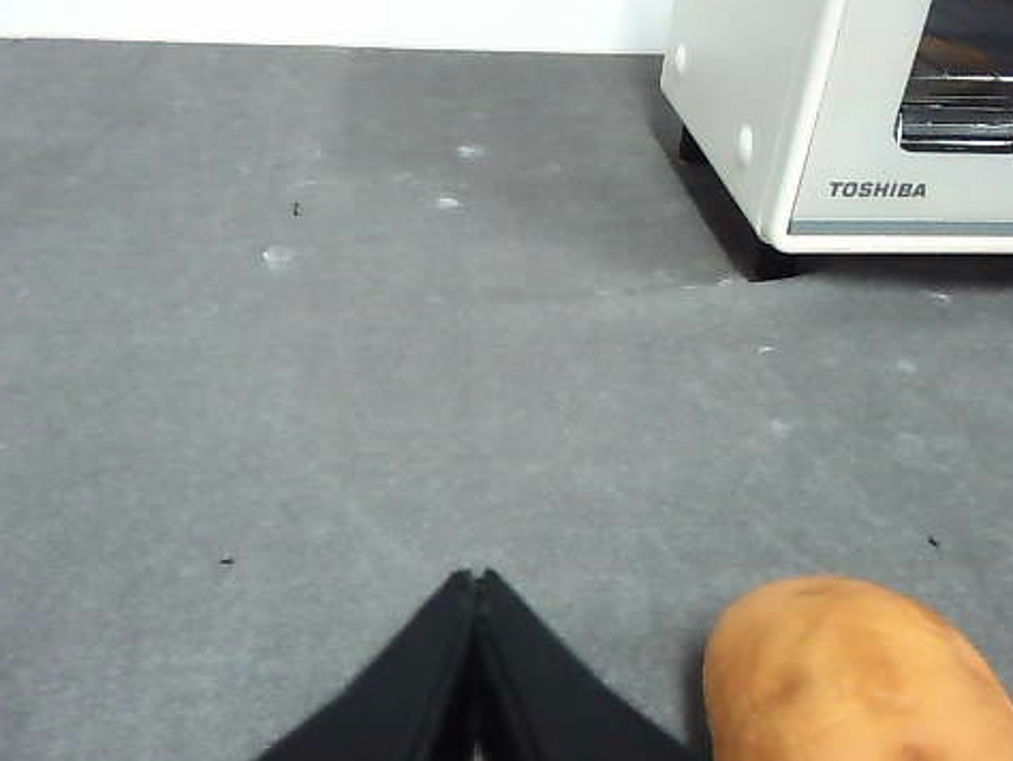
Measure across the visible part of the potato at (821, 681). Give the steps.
Physical size ~ 6.1 cm
Edge pixels: (704, 675), (1004, 691)
Size in the image = sqrt((1004 - 704)**2 + (691 - 675)**2) = 300 px
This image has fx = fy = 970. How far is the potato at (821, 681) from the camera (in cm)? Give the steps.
Distance from the camera = focal length * physical size / size in the image = 970 * 6.1 / 300 = 19.7 cm
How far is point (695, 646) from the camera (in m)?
0.272
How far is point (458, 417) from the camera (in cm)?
35.2
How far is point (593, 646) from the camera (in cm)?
27.0
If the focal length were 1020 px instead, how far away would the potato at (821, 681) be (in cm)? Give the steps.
Distance from the camera = focal length * physical size / size in the image = 1020 * 6.1 / 300 = 20.7 cm
